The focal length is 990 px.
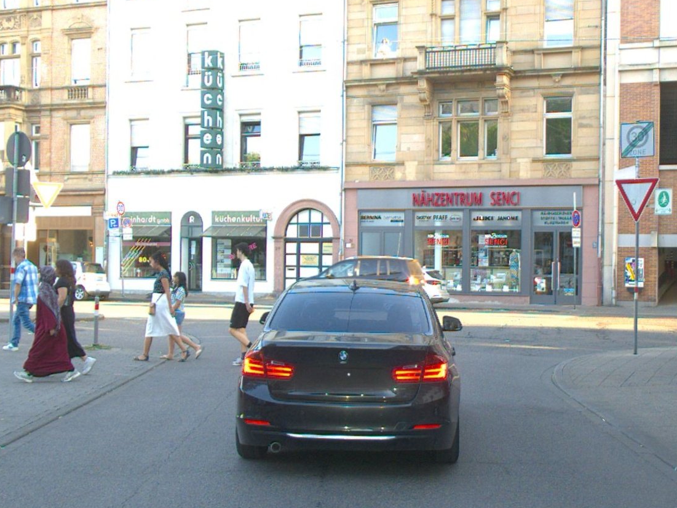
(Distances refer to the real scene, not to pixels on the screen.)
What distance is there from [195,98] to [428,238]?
1184 centimetres

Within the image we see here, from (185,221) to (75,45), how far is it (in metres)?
9.92

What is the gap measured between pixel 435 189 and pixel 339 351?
33.0 metres

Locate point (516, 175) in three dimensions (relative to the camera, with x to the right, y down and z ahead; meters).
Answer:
(6.94, -2.90, 38.27)

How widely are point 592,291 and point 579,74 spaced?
7.90m

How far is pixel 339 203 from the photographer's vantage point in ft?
136

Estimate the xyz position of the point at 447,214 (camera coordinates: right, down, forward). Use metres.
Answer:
(4.37, -1.49, 39.65)

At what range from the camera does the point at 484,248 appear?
39533 millimetres

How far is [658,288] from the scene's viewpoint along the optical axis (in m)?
36.2

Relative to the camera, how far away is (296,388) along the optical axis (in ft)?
23.6

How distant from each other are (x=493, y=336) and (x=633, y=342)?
114 inches

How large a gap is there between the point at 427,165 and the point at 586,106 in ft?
21.8

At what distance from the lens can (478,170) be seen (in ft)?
128

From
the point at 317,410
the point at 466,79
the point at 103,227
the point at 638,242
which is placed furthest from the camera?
the point at 103,227

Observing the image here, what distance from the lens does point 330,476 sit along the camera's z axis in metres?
7.11

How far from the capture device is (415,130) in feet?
131

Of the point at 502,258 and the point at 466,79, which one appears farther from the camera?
the point at 502,258

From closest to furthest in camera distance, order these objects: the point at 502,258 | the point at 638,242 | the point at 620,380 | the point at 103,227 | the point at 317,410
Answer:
1. the point at 317,410
2. the point at 620,380
3. the point at 638,242
4. the point at 502,258
5. the point at 103,227

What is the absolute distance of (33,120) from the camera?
48.0m

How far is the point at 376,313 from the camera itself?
24.5ft

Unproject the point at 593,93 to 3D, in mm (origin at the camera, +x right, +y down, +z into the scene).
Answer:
(9664, -5830, 37130)

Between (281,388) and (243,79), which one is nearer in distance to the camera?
(281,388)

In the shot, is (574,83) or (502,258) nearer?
(574,83)
